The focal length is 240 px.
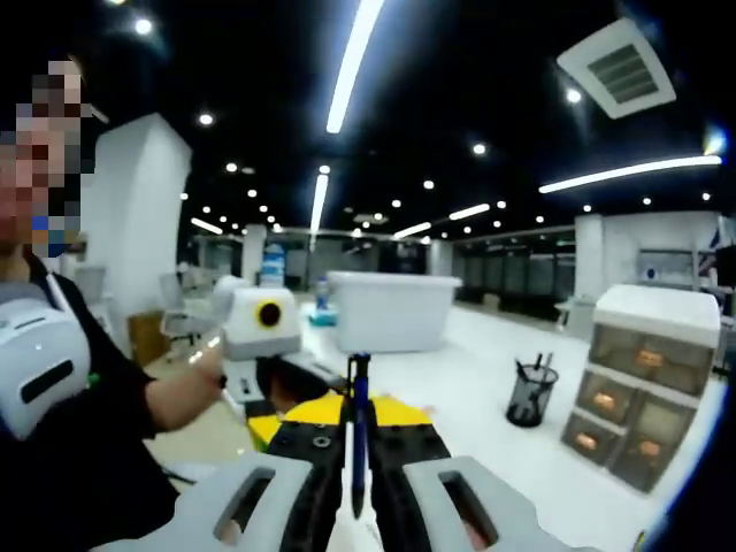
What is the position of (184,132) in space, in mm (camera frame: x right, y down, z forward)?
(-2024, -1745, 1842)

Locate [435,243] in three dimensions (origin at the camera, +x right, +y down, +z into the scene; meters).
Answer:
(1.951, -1.078, 6.117)

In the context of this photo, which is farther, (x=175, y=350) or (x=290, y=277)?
(x=290, y=277)

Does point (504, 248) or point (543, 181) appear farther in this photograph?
point (504, 248)

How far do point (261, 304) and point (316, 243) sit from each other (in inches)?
237.59

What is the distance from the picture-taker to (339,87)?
156.0cm

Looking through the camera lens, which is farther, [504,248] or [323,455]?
[504,248]

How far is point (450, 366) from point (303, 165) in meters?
3.95

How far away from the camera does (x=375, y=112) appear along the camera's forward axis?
7.584ft

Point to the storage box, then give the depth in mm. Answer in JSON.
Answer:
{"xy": [391, 311], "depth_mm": 701}

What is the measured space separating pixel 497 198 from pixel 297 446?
205.31 inches

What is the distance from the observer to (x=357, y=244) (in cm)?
607.2

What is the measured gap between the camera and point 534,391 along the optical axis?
0.29 metres

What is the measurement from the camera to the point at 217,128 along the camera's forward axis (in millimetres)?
2304

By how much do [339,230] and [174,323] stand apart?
471.5cm

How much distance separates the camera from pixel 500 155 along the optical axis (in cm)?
273.2

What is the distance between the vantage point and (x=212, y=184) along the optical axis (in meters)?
3.81

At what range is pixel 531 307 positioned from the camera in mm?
4410
